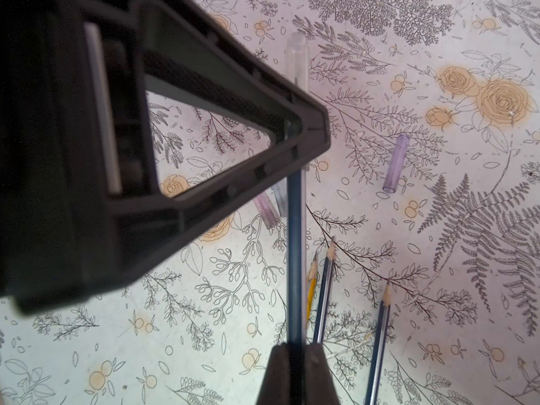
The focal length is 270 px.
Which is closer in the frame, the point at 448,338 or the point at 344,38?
the point at 448,338

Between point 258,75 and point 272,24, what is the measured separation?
225mm

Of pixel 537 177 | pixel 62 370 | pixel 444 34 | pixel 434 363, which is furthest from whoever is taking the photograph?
pixel 444 34

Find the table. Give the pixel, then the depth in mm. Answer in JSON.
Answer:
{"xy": [496, 233], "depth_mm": 187}

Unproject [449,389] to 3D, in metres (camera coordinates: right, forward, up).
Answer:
(0.121, 0.165, -0.118)

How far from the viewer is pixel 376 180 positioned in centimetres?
21.3

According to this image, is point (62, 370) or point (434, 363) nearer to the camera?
point (434, 363)

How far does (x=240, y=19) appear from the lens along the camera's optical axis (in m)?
0.282

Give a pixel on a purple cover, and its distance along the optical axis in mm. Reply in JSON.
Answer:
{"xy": [395, 163], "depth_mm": 205}

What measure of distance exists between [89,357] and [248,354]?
0.122 metres

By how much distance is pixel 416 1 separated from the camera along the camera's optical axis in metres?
0.256

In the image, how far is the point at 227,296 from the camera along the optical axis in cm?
20.8

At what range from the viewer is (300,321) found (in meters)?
0.094

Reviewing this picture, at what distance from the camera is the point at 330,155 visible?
8.89 inches

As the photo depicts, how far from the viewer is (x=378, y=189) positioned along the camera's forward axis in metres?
0.211

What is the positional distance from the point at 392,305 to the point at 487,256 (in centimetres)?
7.9

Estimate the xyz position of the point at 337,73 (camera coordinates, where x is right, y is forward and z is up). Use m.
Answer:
(0.064, 0.247, 0.111)

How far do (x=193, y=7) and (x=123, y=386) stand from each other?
234 millimetres

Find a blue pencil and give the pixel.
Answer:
(294, 240)

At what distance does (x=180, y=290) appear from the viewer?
0.216 meters
